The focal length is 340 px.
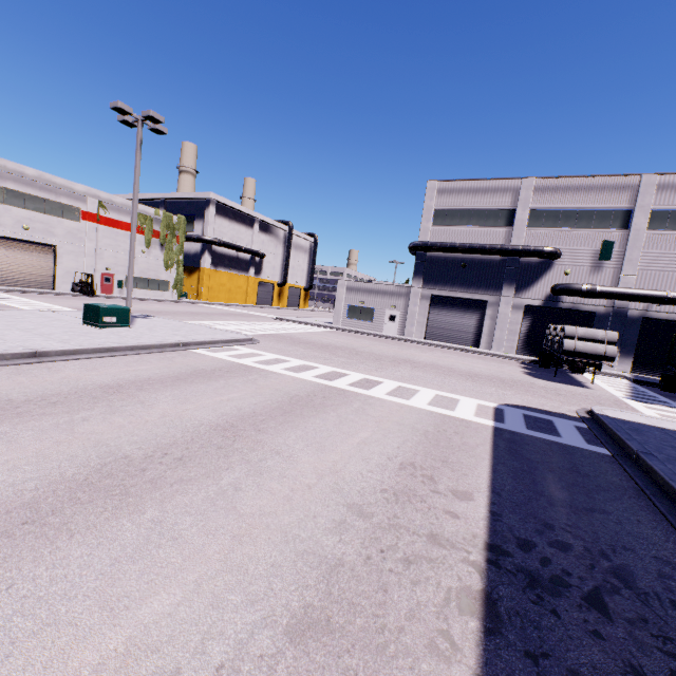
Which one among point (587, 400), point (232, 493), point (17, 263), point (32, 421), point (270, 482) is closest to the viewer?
point (232, 493)

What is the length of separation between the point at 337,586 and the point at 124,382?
7977mm

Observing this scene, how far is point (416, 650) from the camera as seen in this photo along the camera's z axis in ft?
9.45

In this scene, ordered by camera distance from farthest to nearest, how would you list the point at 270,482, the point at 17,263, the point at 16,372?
the point at 17,263, the point at 16,372, the point at 270,482

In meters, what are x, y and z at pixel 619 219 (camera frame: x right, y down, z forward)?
(21.85, -9.22, 26.23)

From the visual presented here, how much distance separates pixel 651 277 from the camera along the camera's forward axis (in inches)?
1003

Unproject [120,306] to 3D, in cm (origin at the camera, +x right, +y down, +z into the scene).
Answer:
(-1019, -146, 1588)

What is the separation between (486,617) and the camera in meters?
3.29

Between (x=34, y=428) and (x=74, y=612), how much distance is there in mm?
4359

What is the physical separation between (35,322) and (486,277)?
102 feet

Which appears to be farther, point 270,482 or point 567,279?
point 567,279

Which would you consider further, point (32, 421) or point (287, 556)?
point (32, 421)

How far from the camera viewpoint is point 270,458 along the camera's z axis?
5859mm

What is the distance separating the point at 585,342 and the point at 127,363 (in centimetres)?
2096

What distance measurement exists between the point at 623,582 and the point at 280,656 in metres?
4.07

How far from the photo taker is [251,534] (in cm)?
398

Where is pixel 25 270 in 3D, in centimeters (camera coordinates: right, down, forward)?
(-2946, -633, 3191)

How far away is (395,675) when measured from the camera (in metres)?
2.66

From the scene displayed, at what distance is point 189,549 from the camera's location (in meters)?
3.64

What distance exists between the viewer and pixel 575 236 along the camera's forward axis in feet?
89.9

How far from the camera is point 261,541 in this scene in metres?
3.90

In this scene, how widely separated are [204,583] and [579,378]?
2458 centimetres

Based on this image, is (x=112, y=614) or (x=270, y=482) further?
(x=270, y=482)
